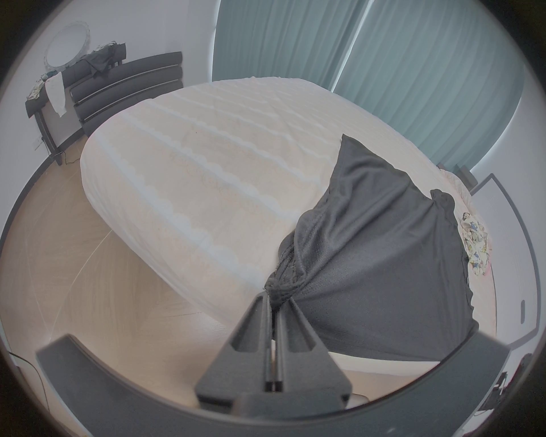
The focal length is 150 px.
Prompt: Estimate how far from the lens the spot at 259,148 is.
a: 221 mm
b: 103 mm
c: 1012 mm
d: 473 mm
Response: a

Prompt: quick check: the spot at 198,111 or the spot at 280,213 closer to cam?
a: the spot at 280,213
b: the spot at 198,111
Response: a

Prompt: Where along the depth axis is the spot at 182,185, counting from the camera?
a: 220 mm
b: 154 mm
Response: b

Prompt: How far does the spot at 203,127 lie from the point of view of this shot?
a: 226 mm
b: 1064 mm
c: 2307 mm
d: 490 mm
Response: a

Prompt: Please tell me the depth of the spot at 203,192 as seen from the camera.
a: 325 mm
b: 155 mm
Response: b

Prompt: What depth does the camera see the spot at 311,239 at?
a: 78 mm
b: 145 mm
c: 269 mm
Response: b

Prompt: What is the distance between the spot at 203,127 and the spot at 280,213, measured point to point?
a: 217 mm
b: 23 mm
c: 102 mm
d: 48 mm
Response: a

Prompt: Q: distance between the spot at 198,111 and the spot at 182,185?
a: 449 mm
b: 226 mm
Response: b

